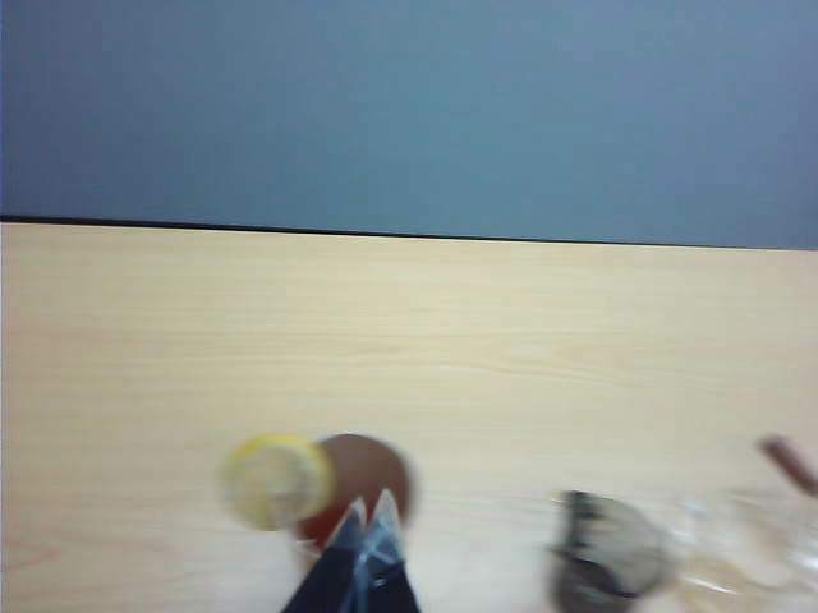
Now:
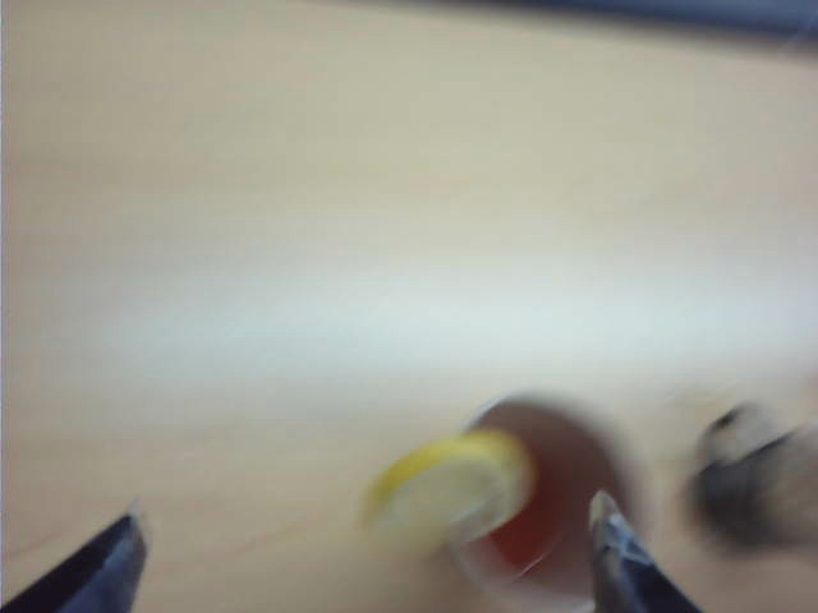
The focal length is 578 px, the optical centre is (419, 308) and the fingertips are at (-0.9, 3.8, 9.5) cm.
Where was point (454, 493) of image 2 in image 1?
[275, 473]
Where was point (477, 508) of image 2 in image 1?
[290, 488]
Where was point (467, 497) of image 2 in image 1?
[283, 477]
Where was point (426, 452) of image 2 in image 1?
[258, 439]
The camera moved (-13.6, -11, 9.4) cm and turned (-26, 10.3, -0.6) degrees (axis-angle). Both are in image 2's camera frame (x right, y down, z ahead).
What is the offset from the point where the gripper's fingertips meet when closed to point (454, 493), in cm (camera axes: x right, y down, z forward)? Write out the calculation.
Same point in image 1: (275, 473)
Lens distortion: small
Corrected for the turn = (275, 473) rotated by (26, -10.3, 0.6) degrees = (161, 204)
Parallax in x = 161 - 454 = -293 px
Pixels from centre = 161 - 419 = -258 px
Depth = (focal length * move right - pixels from centre * move ahead) / parallax = (578 * (-13.6) - (-258) * 9.4) / (-293) = (-7860.8 - (-2425.2)) / (-293) = -5435.6 / (-293) = 18.6 cm
Right of the camera = (x - centre x) * depth / focal length = (454 - 419) * 18.6 / 578 = 1.1 cm
Down from the camera = (y - centre y) * depth / focal length = (493 - 308) * 18.6 / 578 = 6.0 cm
From the fingertips = (right, down, depth) - fingertips = (1.1, 6.0, 18.6) - (-0.9, 3.8, 9.5) = (2.0, 2.2, 9.1) cm
Between the fingers? no
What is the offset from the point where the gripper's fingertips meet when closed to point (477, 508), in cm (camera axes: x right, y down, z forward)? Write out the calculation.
Same point in image 1: (290, 488)
Lens distortion: small
Corrected for the turn = (290, 488) rotated by (26, -10.3, 0.6) degrees = (180, 219)
Parallax in x = 180 - 477 = -297 px
Pixels from centre = 180 - 419 = -239 px
Depth = (focal length * move right - pixels from centre * move ahead) / parallax = (578 * (-13.6) - (-239) * 9.4) / (-297) = (-7860.8 - (-2246.6)) / (-297) = -5614.2 / (-297) = 18.9 cm
Right of the camera = (x - centre x) * depth / focal length = (477 - 419) * 18.9 / 578 = 1.9 cm
Down from the camera = (y - centre y) * depth / focal length = (508 - 308) * 18.9 / 578 = 6.5 cm
From the fingertips = (right, down, depth) - fingertips = (1.9, 6.5, 18.9) - (-0.9, 3.8, 9.5) = (2.8, 2.7, 9.4) cm
Between the fingers? no
